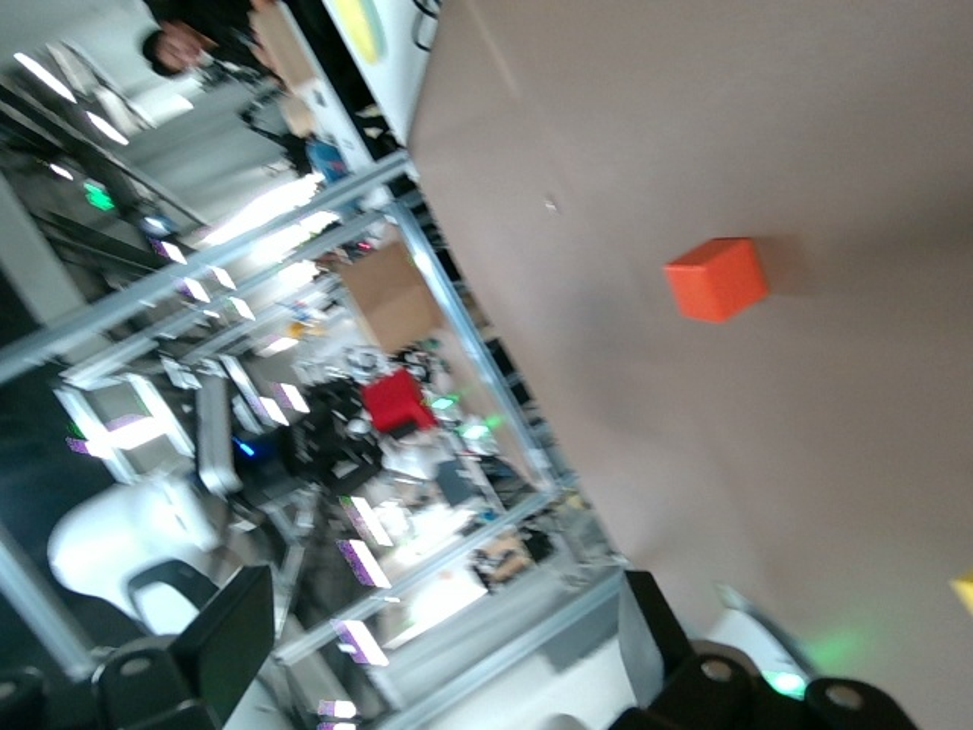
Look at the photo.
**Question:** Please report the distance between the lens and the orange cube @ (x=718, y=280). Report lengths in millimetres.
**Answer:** 439

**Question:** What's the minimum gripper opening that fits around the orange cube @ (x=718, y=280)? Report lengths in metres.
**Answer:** 0.066

